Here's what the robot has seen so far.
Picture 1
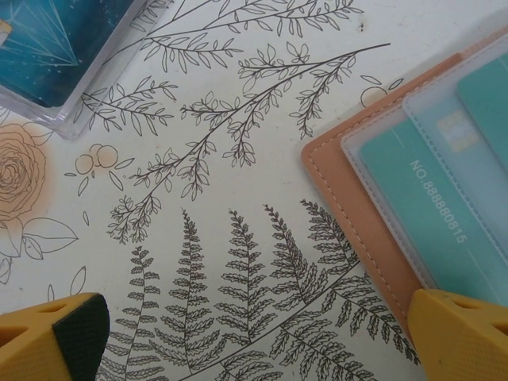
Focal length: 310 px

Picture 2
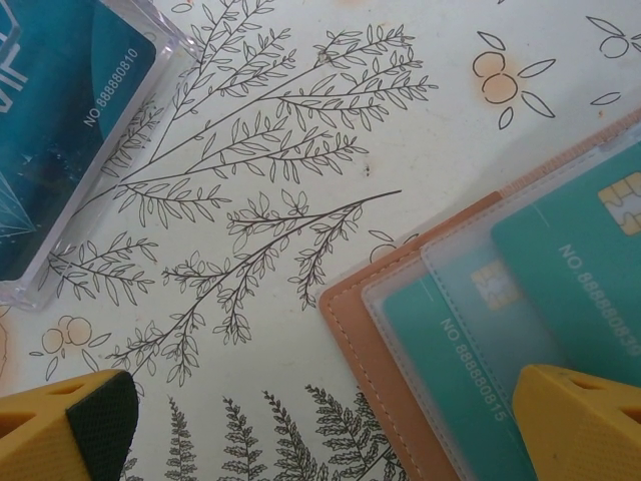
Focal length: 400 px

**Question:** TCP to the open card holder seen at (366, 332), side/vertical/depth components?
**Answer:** To get to the open card holder seen at (366, 332): 0.012 m right, 0.002 m up and 0.019 m forward.

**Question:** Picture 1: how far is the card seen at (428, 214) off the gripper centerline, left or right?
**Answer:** Around 0.050 m right.

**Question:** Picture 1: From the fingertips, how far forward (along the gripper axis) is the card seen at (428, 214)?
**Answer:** I'd say 0.011 m.

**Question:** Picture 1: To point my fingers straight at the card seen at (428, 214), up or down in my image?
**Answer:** Shift up.

